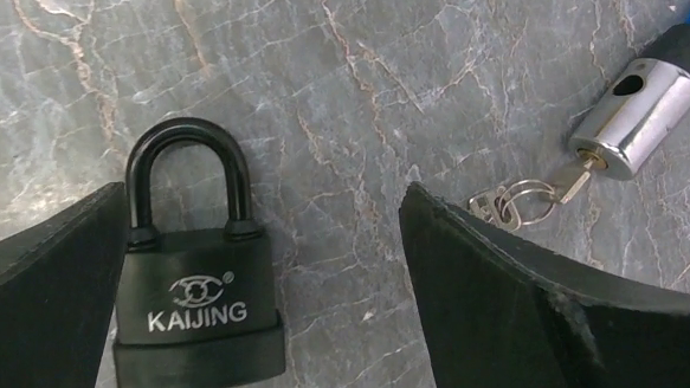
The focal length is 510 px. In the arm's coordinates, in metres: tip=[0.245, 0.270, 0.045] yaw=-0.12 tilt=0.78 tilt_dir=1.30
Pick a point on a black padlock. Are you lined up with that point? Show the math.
Black padlock: at (200, 336)
Spot straight below the gripper: (254, 174)
Gap right in the image ≈ -0.019 m
Gap up in the image ≈ -0.050 m
Image right, in the arm's axes = (cos(yaw), sin(yaw)) = (cos(-0.12), sin(-0.12)) = (0.993, -0.120)
Image up, in the arm's axes = (-sin(yaw), cos(yaw)) = (0.120, 0.993)
Move = gap right × image right + gap up × image up = -0.019 × (0.993, -0.120) + (-0.050) × (0.120, 0.993) = (-0.025, -0.047) m
New position = tip + move = (0.245, 0.270) + (-0.025, -0.047) = (0.220, 0.223) m
Length of the move = √((-0.025)² + (-0.047)²) = 0.053 m
Lined up (within 0.02 m)? 0.053 ≥ 0.02, so no
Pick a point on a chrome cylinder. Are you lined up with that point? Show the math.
Chrome cylinder: at (653, 94)
Spot straight below the gripper: (254, 174)
Gap right in the image ≈ 0.139 m
Gap up in the image ≈ 0.028 m
Image right, in the arm's axes = (cos(yaw), sin(yaw)) = (cos(-0.12), sin(-0.12)) = (0.993, -0.120)
Image up, in the arm's axes = (-sin(yaw), cos(yaw)) = (0.120, 0.993)
Move = gap right × image right + gap up × image up = 0.139 × (0.993, -0.120) + 0.028 × (0.120, 0.993) = (0.141, 0.011) m
New position = tip + move = (0.245, 0.270) + (0.141, 0.011) = (0.386, 0.281) m
Length of the move = √(0.141² + 0.011²) = 0.141 m
Lined up (within 0.02 m)? 0.141 ≥ 0.02, so no
